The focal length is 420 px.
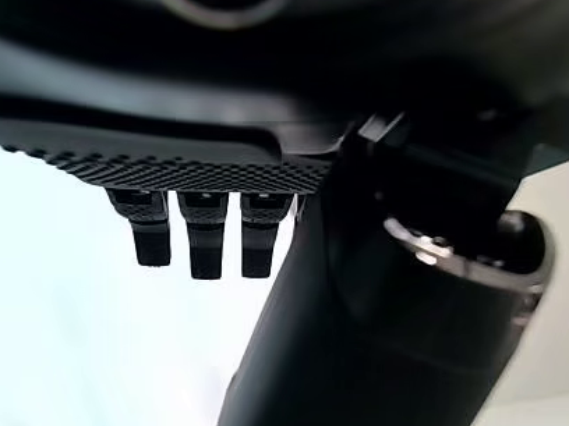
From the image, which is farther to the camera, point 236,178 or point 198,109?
point 236,178

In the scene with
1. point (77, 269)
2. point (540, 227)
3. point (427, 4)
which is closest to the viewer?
point (427, 4)

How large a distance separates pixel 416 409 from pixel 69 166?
0.07 meters

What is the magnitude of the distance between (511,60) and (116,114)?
0.05 metres

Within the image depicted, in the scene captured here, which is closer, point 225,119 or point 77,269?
point 225,119

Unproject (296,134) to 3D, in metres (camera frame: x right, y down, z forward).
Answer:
(0.002, -0.012, 0.067)

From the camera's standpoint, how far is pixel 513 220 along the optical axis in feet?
0.23

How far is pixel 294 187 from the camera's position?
9.0 centimetres

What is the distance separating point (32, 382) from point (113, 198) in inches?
9.76

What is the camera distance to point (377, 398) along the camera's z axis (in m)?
0.07

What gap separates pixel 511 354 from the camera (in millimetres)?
67

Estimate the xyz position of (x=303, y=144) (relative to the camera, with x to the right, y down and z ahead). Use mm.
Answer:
(3, -11, 69)

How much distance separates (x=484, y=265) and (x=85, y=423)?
0.32 metres

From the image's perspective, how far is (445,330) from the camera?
63mm

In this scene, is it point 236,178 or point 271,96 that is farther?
point 236,178

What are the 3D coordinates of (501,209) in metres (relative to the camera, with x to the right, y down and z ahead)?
(0.033, 0.000, 0.069)

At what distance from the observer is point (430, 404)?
0.219 feet

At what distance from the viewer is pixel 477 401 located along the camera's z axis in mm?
68

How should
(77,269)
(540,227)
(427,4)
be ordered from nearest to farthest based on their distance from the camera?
(427,4) < (540,227) < (77,269)

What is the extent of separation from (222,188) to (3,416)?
319mm

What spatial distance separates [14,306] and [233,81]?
0.30 m

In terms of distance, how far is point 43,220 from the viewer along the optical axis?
0.27 meters

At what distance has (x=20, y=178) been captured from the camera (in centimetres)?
26.5
